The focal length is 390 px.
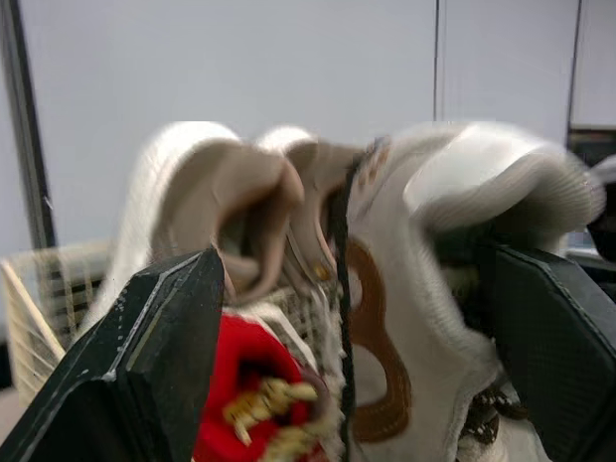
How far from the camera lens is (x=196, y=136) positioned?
0.802 ft

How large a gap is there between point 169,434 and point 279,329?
181mm

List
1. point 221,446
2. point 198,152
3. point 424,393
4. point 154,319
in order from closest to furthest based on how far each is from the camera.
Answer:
point 154,319 < point 424,393 < point 221,446 < point 198,152

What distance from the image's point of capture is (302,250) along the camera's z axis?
28.2 centimetres

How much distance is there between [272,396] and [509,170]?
0.154 meters

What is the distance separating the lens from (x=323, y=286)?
0.962 ft

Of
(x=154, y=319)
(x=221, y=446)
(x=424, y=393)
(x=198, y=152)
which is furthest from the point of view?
(x=198, y=152)

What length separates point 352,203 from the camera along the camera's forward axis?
3.89 inches

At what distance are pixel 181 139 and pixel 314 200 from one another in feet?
0.334

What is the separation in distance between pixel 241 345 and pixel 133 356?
0.128 m

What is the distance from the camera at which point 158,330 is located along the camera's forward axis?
6.4cm

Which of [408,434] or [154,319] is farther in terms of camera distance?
[408,434]

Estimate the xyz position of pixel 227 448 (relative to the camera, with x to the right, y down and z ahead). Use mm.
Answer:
(-35, 94, 168)

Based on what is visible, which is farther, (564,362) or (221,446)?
(221,446)

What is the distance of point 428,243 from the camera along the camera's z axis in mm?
85

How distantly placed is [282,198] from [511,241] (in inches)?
6.96

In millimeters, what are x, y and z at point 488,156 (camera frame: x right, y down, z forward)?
(36, -15, 77)

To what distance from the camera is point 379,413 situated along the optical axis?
0.329 feet

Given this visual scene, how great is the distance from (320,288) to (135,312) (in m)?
0.232

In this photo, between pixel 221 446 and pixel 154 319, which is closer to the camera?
pixel 154 319

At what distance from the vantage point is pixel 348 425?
0.112m

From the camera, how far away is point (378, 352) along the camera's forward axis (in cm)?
9.6

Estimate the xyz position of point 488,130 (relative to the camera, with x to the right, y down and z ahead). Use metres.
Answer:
(0.038, -0.021, 0.083)
